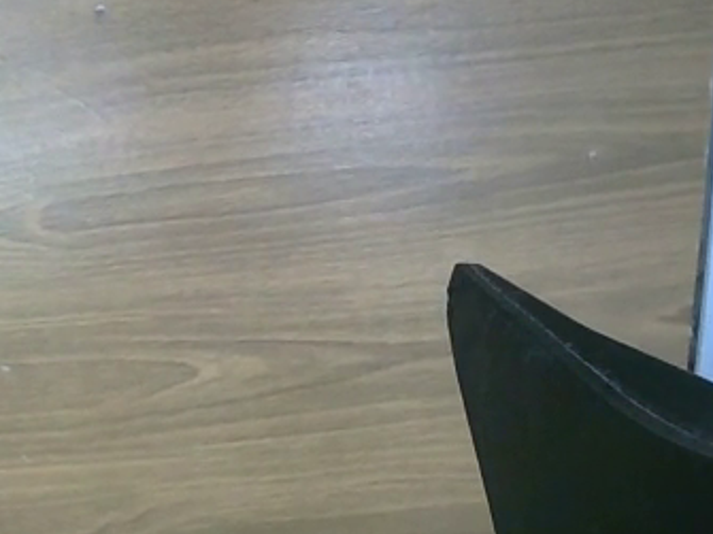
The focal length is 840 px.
In the comparison between point (269, 524) and point (43, 260), the closer to the camera is point (43, 260).
Between point (98, 109) and point (516, 339), the one that comes first in depth is point (516, 339).
The distance between the lens and point (565, 86) is 29.8 cm.
The camera depth at point (571, 30) is 28.8 cm.
The estimated depth of point (128, 256) from the camera is 32.1 cm.
